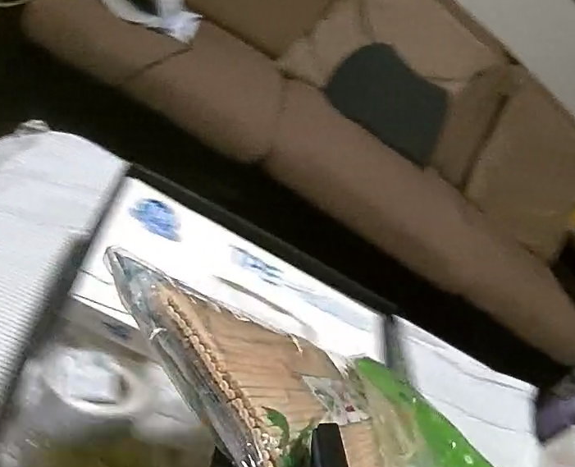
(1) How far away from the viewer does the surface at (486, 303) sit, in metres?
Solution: Roughly 1.280 metres from the viewpoint.
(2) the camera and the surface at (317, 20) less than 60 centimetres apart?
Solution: No.
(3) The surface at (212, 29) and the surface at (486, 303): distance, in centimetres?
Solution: Close to 105.0 centimetres.
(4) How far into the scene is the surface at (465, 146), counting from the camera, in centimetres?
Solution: 161.7 centimetres from the camera.
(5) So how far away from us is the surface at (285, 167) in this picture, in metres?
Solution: I'd estimate 1.072 metres.
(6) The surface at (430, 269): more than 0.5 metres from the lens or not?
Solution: Yes.
